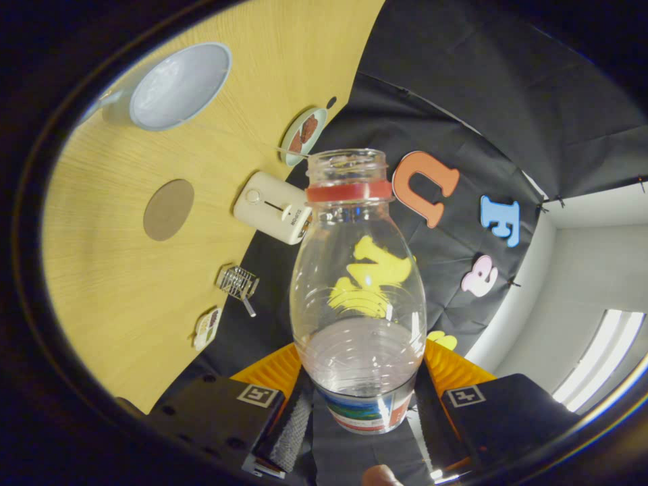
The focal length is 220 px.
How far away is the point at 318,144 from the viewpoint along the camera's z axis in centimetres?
78.7

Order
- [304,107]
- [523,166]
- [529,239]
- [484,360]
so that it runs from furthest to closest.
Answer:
[484,360] → [529,239] → [523,166] → [304,107]

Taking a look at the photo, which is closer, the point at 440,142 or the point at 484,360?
the point at 440,142

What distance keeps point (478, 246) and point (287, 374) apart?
1.178m

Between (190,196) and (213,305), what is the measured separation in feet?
1.565

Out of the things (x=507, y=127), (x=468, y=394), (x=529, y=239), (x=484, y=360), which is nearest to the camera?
(x=468, y=394)

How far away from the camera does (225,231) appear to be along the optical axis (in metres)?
0.547

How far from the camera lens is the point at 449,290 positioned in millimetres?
942

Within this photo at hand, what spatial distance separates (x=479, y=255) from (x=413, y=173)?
1.998ft

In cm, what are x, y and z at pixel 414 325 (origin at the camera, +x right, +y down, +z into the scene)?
(3.7, 3.9, 8.0)

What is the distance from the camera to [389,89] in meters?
0.784

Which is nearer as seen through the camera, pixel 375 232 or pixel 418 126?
pixel 375 232

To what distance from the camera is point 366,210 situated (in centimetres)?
8.1

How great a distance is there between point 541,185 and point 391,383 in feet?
5.336

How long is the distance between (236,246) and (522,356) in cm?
228.5

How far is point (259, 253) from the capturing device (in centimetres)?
79.6

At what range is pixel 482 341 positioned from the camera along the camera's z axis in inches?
42.90

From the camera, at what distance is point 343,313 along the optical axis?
3.13 inches

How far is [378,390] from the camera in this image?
7.8 cm

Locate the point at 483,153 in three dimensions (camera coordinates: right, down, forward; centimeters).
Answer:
(81.8, -57.3, 86.2)

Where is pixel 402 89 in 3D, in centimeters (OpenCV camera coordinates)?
(32.7, -86.7, 77.1)

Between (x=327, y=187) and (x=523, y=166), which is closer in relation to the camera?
(x=327, y=187)

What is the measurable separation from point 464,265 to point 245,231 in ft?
3.280
